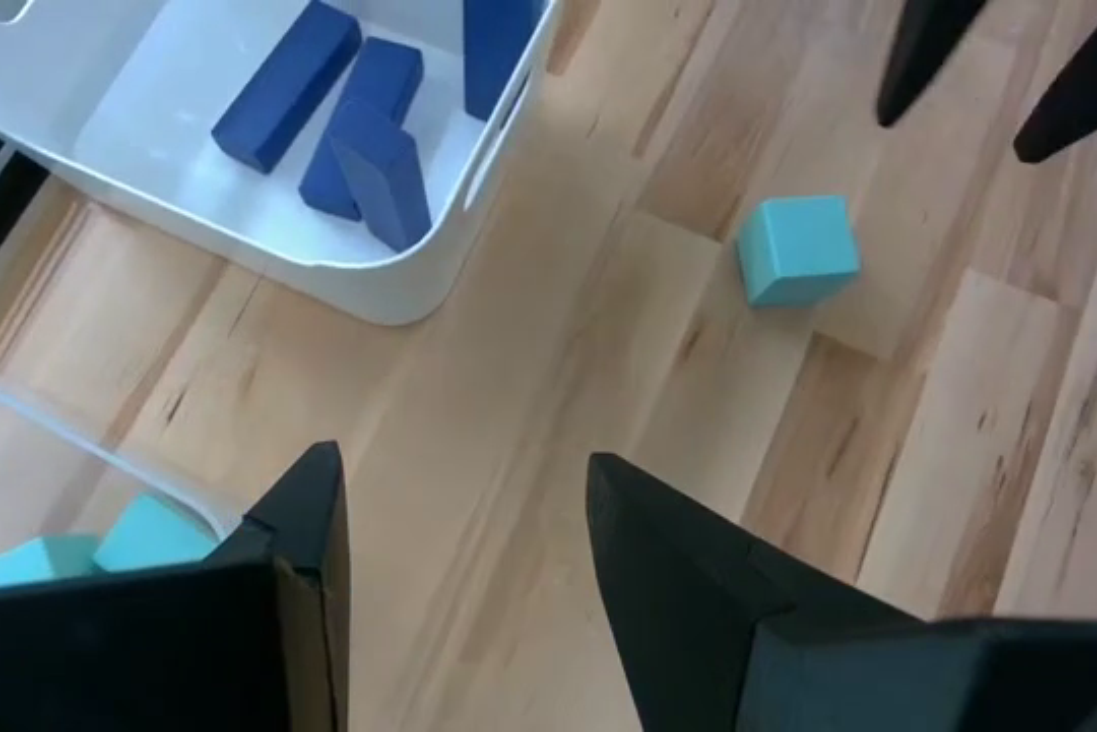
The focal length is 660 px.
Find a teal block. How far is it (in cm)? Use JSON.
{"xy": [801, 261], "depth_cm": 22.9}
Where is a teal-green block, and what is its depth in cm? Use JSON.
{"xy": [55, 558], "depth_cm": 21.5}
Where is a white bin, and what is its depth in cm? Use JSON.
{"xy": [104, 80], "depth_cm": 28.9}
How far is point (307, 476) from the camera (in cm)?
8.6
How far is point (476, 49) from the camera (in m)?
0.23
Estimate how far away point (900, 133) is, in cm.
27.2
